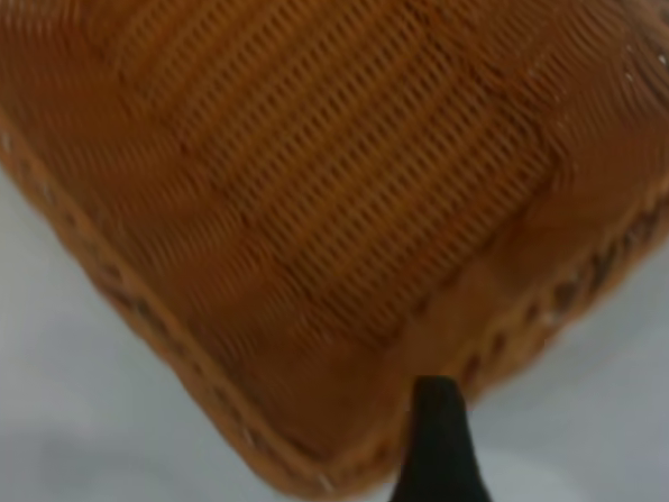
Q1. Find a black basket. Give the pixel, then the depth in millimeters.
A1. I can't find the black basket in this picture.

Q2. At which pixel can you see the basket, and how far away, in millimeters?
A2. (305,182), 312 mm

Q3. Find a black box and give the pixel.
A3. I don't see any black box in this image.

